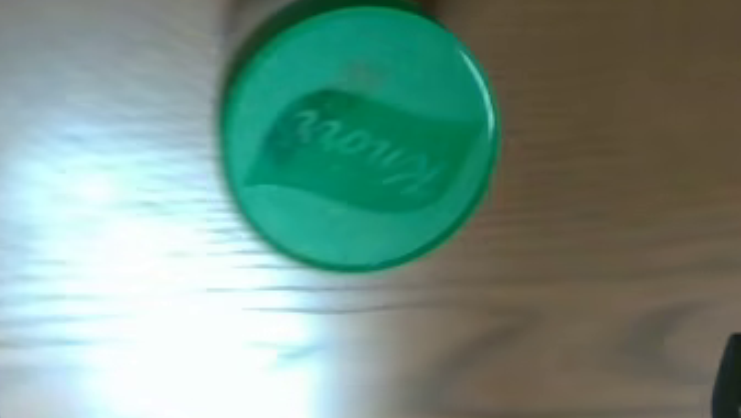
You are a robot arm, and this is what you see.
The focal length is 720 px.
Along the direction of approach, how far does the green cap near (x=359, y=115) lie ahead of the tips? 7.5 cm
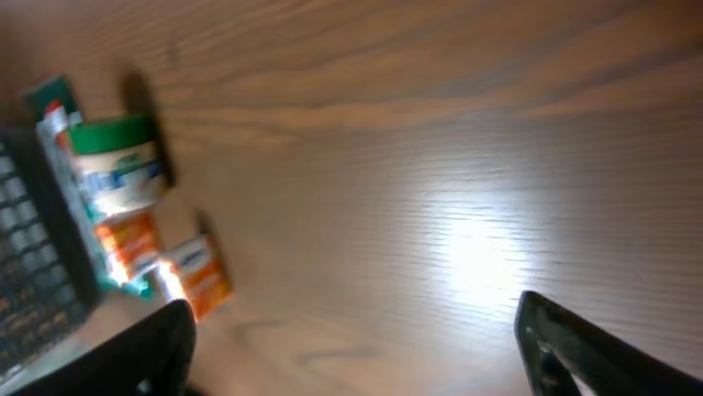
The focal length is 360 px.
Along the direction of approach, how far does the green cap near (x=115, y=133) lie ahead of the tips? 23.1 cm
